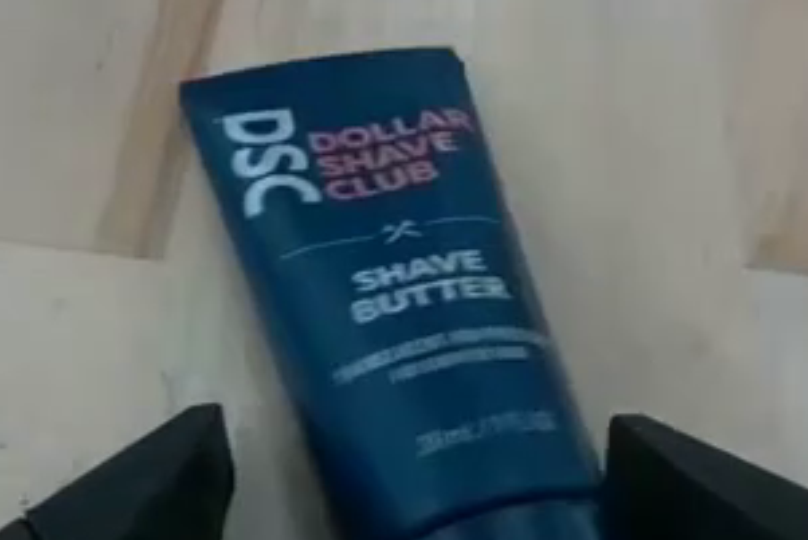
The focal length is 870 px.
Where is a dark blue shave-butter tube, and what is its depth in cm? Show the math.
Position in the image: (395, 315)
Endpoints: (305, 437), (556, 351)
Size in the image = √((556 − 305)² + (437 − 351)²) = 265 px
Actual size ≈ 3.0 cm
Depth = focal length × actual size / size in the image = 870 × 3.0 / 265 = 9.8 cm
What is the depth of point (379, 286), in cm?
9.7
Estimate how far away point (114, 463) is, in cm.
8.8
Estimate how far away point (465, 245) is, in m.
0.10
